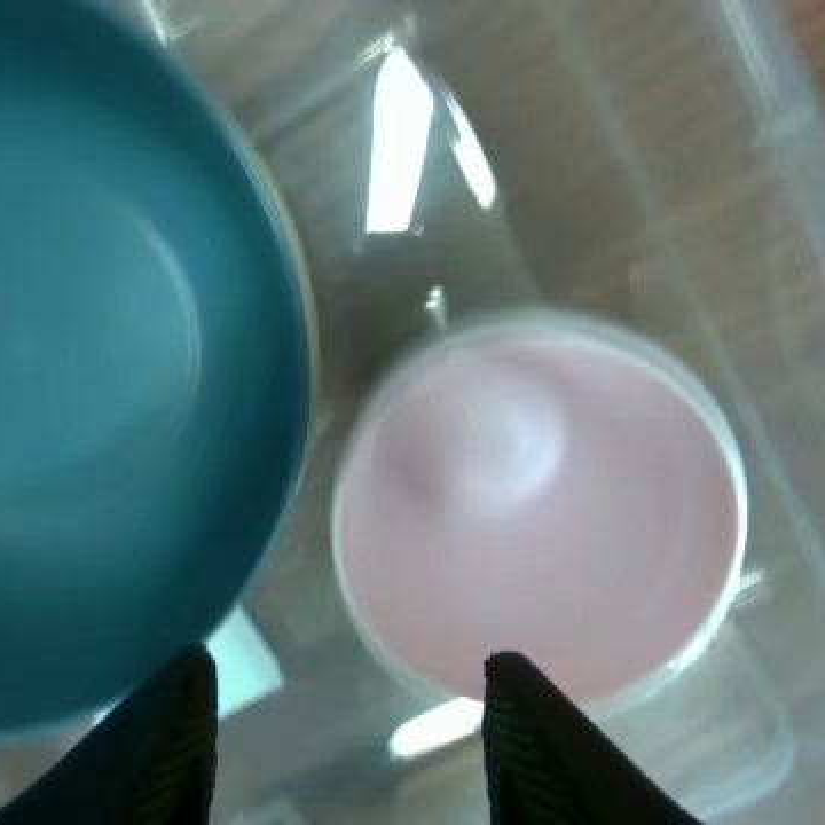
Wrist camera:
Input: Work out how far left or right the container at <539, 152> is from the claw.
Output: Right by 2.2 inches
Input: How far ahead along the tool axis is the container at <539, 152> from the TCP?
Output: 6.7 inches
